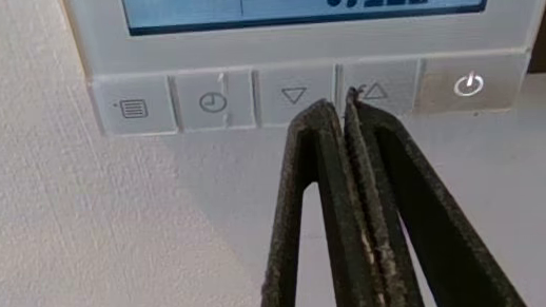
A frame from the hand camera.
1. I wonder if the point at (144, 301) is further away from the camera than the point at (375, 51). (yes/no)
Yes.
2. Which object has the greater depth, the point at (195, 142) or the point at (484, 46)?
point at (195, 142)
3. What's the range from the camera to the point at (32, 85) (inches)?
5.8
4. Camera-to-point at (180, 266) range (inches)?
7.7
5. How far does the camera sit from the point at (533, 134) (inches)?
6.7
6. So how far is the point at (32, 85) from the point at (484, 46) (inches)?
3.7
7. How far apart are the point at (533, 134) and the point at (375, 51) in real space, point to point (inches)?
2.8
